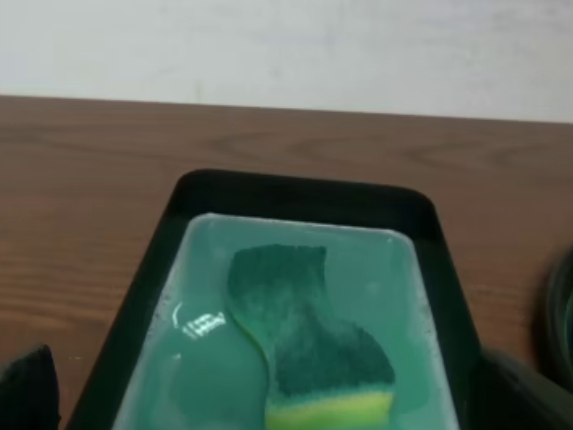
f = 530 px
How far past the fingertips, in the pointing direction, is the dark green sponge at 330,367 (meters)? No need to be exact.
0.12 meters
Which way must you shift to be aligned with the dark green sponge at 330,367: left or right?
right
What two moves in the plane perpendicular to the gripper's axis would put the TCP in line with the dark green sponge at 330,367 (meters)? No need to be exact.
right 0.03 meters, then down 0.12 meters
